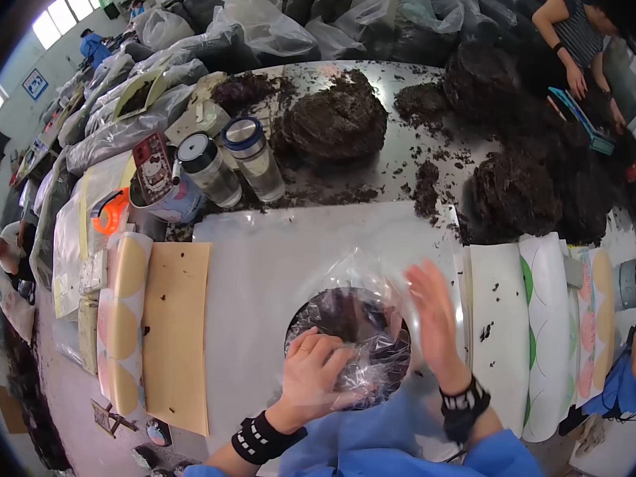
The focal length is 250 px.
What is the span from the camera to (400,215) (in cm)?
47.3

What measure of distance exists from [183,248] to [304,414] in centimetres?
40.2

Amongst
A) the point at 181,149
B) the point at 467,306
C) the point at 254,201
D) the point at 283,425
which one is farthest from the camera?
the point at 254,201

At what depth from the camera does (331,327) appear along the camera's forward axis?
0.32 metres

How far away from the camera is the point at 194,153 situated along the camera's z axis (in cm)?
34.2

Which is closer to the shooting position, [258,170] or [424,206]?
[258,170]

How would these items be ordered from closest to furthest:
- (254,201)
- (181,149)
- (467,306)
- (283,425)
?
(283,425), (181,149), (467,306), (254,201)

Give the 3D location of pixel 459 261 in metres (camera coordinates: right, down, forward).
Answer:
(0.289, 0.044, 0.438)

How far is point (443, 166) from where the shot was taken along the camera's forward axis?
0.52 metres

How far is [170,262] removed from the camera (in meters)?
0.46

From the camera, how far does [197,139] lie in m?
0.35

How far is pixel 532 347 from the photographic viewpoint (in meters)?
0.34

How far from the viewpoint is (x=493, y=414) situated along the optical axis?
23.1 centimetres

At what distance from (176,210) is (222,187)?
0.11 m

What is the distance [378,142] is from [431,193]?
153mm

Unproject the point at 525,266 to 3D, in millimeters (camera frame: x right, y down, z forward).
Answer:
(467, 55, 400)

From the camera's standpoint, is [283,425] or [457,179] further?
[457,179]

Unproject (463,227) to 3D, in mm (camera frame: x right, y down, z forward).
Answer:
(312, -28, 458)

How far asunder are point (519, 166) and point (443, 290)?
14.22 inches

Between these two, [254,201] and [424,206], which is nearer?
[424,206]

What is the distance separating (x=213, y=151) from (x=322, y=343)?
0.34m

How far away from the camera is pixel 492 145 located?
530 millimetres

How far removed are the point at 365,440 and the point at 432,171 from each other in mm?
587
